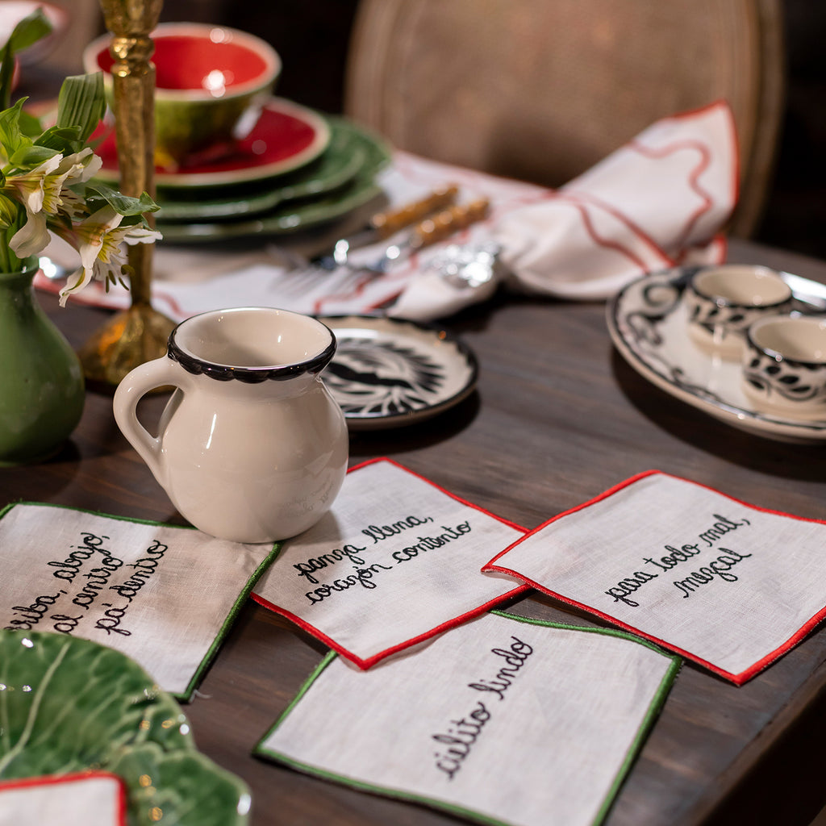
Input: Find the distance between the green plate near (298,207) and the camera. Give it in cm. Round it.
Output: 99 centimetres
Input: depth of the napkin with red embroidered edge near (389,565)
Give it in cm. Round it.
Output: 70 centimetres
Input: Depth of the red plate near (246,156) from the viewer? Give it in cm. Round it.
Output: 102 centimetres
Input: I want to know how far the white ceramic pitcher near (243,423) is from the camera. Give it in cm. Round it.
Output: 68 centimetres
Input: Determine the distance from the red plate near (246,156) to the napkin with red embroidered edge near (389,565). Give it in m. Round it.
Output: 0.42 metres
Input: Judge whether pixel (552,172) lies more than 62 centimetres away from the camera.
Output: yes
